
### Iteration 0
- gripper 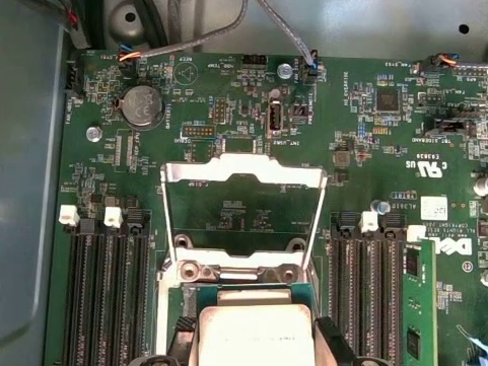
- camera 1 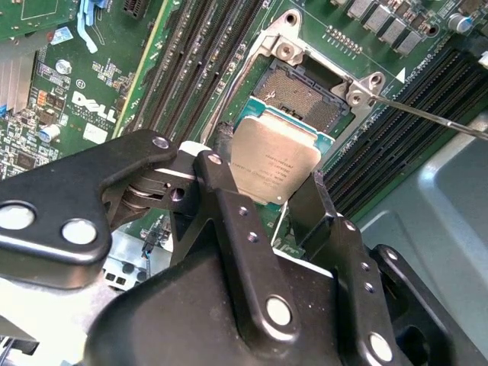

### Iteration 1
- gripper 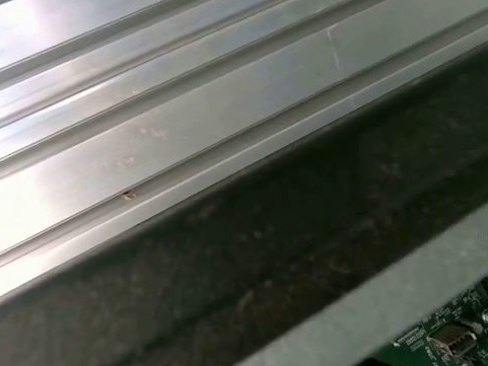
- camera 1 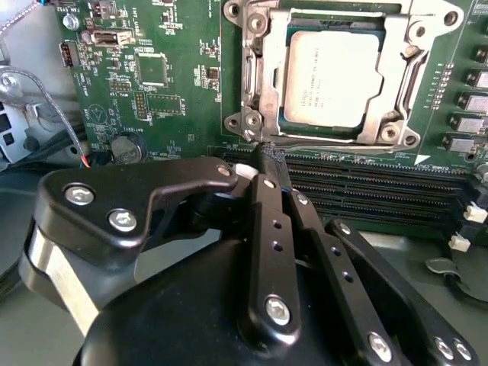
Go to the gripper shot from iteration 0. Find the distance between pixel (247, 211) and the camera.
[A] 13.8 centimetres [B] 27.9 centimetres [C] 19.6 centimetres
[C]
